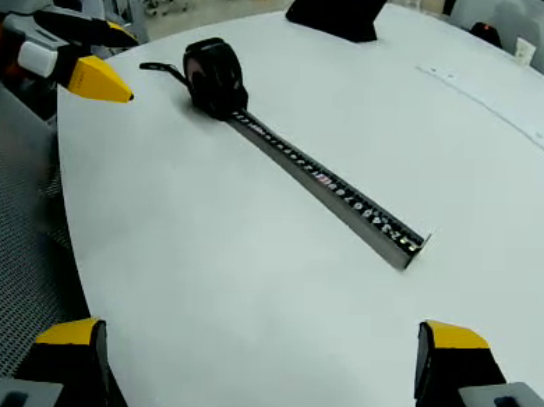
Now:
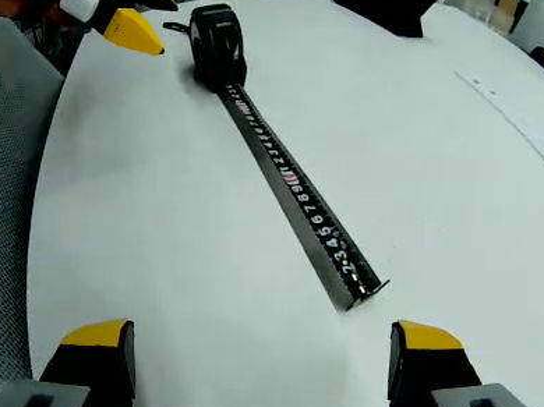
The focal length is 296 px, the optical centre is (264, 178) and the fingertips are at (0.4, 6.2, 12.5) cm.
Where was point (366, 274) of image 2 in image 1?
[410, 236]
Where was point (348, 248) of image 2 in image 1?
[389, 221]
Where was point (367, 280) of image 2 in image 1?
[413, 240]
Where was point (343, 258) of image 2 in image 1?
[389, 229]
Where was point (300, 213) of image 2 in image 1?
[343, 205]
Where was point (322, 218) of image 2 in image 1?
[361, 204]
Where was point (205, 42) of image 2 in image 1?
[209, 75]
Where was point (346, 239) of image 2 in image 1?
[386, 215]
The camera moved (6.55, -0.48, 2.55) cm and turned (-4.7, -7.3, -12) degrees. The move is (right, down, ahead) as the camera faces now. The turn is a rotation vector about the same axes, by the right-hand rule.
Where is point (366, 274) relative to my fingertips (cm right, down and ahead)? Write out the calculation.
Same point in image 1: (410, 236)
Lens distortion: too large to triangulate
Estimated depth ≈ 16.8 cm
Right of the camera ≈ 6.3 cm
Down from the camera ≈ 6.0 cm
Offset = (right, down, depth) - fingertips = (6.3, 6.0, 16.8) - (0.4, 6.2, 12.5) = (5.9, -0.2, 4.3) cm
Between the fingers? no
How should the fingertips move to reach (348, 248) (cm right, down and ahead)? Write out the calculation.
Same point in image 1: (389, 221)
Lens distortion: too large to triangulate
Estimated depth ≈ 18.2 cm
Right of the camera ≈ 5.4 cm
Down from the camera ≈ 4.6 cm
Offset = (right, down, depth) - fingertips = (5.4, 4.6, 18.2) - (0.4, 6.2, 12.5) = (5.0, -1.6, 5.7) cm
Between the fingers? no
